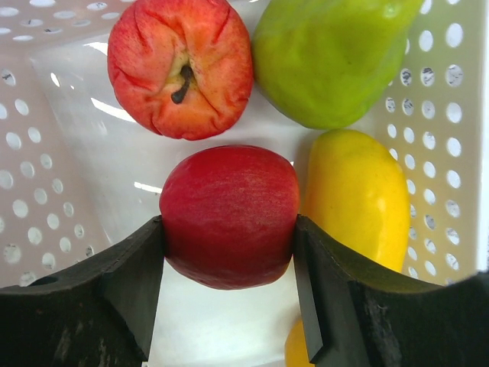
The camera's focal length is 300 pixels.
(1) Which is the more distant of the red fruit located at (230, 198) and the yellow fruit located at (357, 195)?
A. the yellow fruit B. the red fruit
Solution: A
(2) How wide is the red fruit located at (230, 198) where the fingers would close on it?
A. 52 cm B. 12 cm C. 6 cm D. 25 cm
Solution: C
(3) From the camera, how far is the green fruit located at (328, 56)?
A. 11 cm B. 5 cm
Solution: A
(4) What's the straight distance from the yellow fruit located at (357, 195) over to the red apple located at (180, 68)?
A. 5 cm B. 10 cm
Solution: B
(5) Estimate how far from the lens the red apple located at (180, 68) is.
A. 3 cm B. 12 cm C. 6 cm
Solution: B
